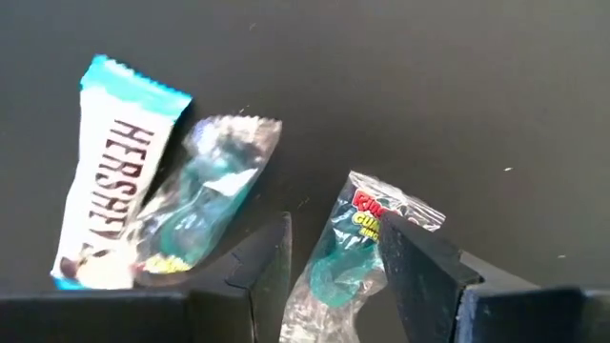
<question>Quick one: fingertip distance to the white-and-blue bar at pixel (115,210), in cm? Leave out the unit.</question>
<answer>8.0</answer>
